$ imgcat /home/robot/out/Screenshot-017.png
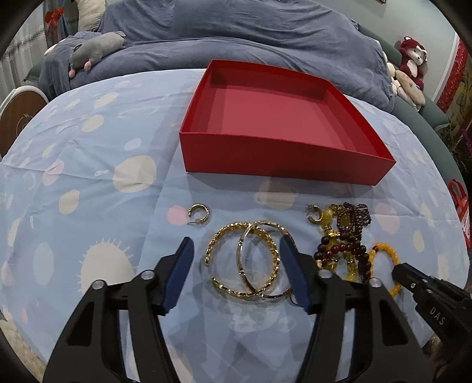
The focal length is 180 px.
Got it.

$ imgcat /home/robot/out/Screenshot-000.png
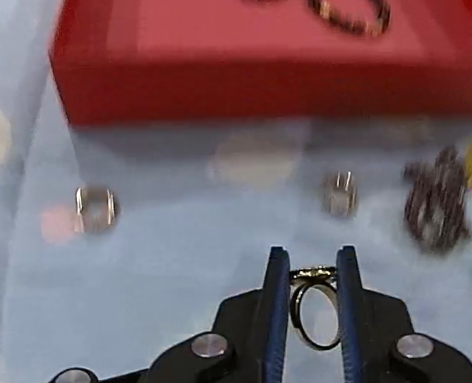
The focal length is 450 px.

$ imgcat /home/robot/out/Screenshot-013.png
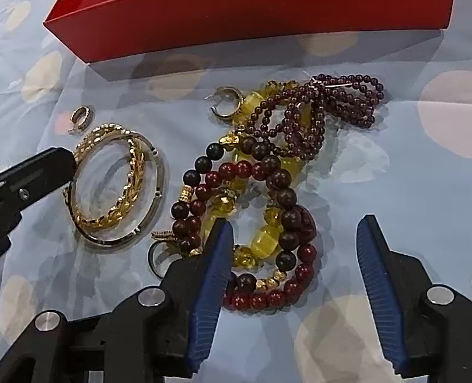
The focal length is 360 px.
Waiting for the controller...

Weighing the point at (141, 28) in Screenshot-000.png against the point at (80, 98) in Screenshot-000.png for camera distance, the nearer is the point at (80, 98) in Screenshot-000.png.
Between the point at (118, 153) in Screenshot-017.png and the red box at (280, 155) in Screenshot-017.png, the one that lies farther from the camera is the point at (118, 153) in Screenshot-017.png.
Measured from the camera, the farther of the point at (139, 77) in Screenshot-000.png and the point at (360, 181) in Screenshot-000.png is the point at (360, 181) in Screenshot-000.png.
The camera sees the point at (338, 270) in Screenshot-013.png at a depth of 14 cm.
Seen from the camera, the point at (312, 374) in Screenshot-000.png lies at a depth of 17 cm.
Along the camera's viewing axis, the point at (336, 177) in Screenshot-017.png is 18 cm out.
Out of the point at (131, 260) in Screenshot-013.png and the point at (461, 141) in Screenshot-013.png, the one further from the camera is the point at (131, 260) in Screenshot-013.png.
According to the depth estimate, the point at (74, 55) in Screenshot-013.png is 25 cm from the camera.
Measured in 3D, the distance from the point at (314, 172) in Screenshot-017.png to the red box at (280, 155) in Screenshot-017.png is 5 cm.
